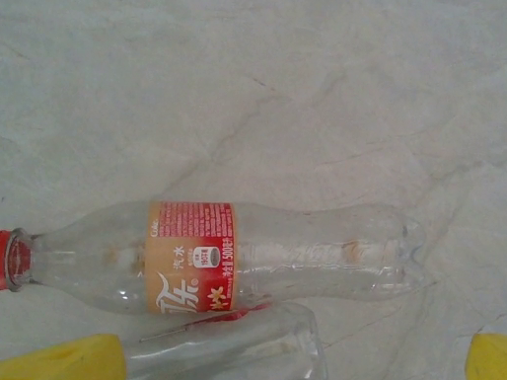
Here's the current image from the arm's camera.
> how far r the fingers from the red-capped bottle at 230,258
109 millimetres
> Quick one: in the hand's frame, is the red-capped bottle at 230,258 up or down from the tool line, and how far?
down by 36 millimetres
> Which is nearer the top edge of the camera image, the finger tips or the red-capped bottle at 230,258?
the red-capped bottle at 230,258
